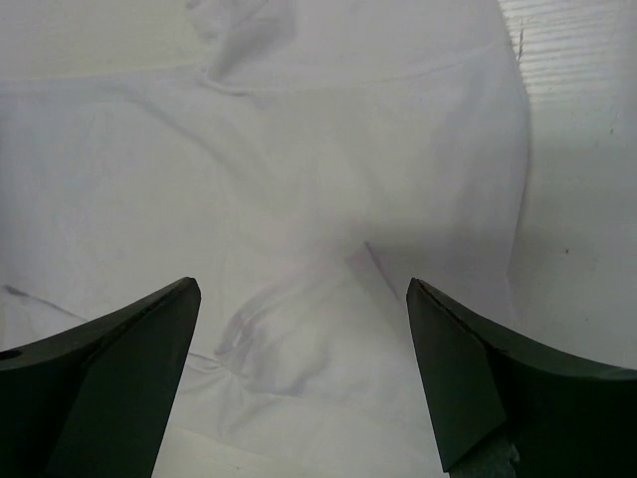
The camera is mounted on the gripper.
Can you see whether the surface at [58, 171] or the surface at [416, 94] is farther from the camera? The surface at [58, 171] is farther.
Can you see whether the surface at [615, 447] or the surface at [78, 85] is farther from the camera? The surface at [78, 85] is farther.
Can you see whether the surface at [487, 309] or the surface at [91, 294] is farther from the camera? The surface at [91, 294] is farther.
